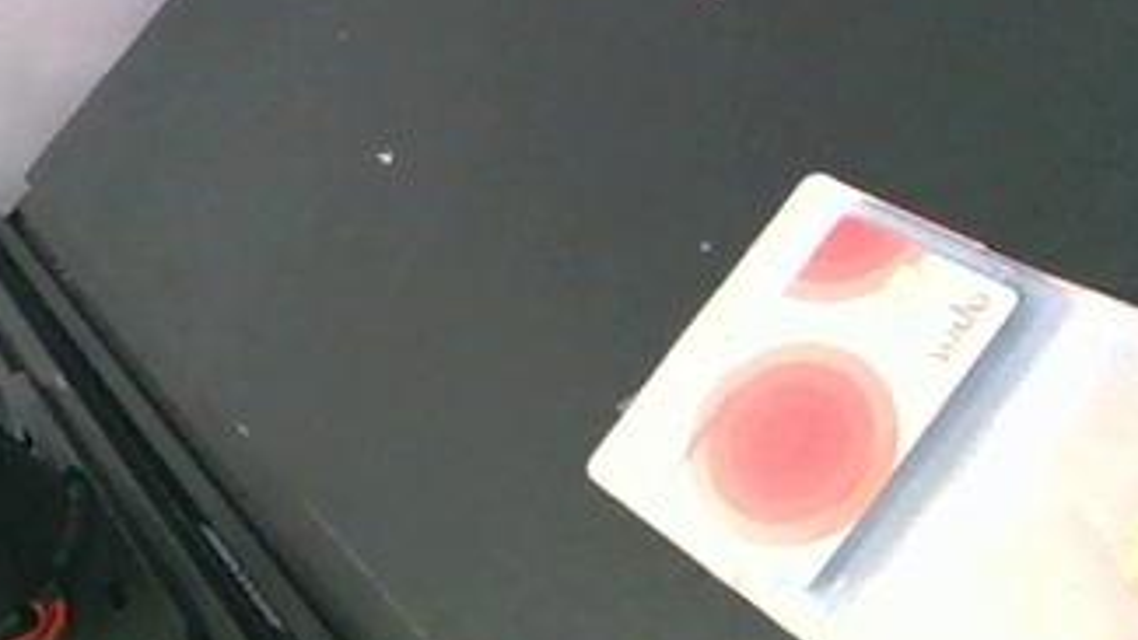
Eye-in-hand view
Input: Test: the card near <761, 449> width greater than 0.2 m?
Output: no
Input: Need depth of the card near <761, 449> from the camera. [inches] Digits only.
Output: 13.3
